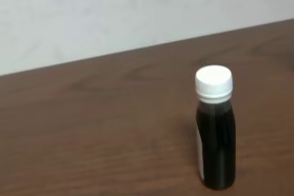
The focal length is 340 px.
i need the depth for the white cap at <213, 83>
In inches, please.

10.7 inches

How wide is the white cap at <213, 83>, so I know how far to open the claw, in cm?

3.0 centimeters

